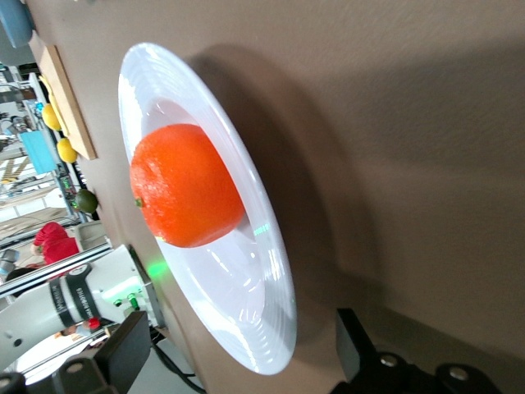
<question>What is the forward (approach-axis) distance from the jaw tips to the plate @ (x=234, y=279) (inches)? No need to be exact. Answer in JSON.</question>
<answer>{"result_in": 3}</answer>
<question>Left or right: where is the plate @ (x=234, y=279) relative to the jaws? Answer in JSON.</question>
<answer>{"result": "left"}</answer>
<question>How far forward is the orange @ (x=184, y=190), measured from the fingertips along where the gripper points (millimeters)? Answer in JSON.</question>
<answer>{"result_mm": 11}</answer>
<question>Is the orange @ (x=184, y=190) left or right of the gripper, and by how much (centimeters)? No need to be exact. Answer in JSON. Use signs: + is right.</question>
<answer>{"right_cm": -3}</answer>
